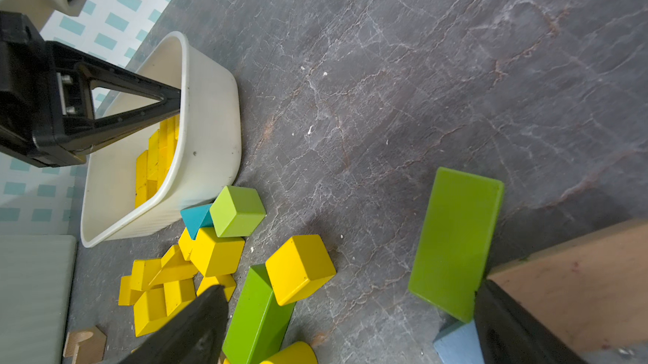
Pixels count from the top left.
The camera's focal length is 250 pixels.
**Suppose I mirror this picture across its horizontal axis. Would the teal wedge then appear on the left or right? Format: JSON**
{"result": "left"}

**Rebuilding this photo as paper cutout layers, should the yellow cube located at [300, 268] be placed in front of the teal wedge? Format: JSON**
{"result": "yes"}

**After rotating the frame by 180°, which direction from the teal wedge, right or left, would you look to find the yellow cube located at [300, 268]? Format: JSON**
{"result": "left"}

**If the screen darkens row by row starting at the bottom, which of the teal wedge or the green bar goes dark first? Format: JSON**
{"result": "the green bar"}

